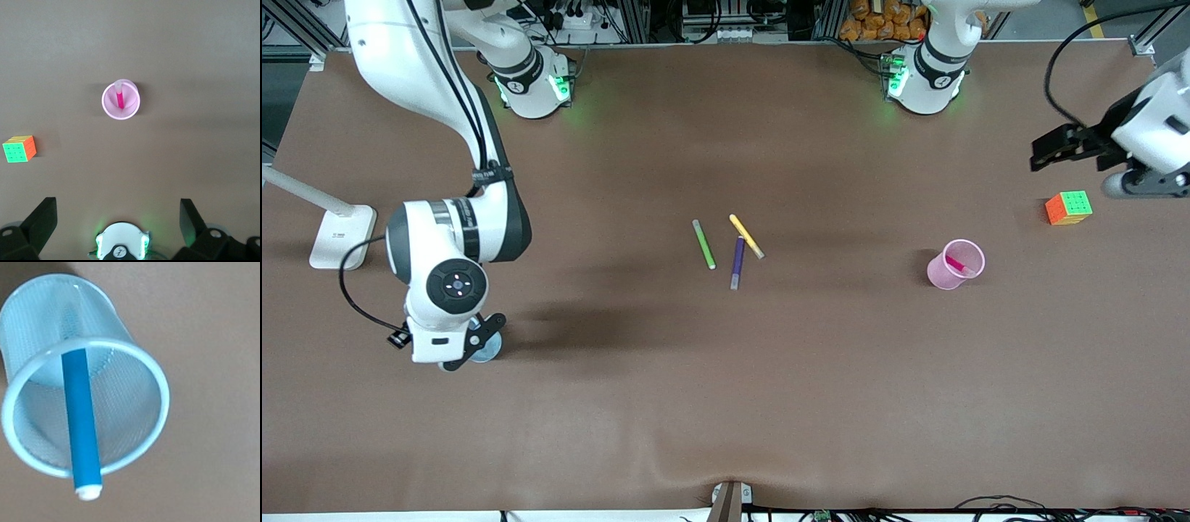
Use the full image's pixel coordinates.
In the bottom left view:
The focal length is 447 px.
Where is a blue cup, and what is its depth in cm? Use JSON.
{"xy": [40, 320], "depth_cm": 24.2}
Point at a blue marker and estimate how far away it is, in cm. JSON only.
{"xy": [78, 424], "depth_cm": 24.9}
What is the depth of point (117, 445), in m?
0.271
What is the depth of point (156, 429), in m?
0.258
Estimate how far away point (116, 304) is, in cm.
30.0
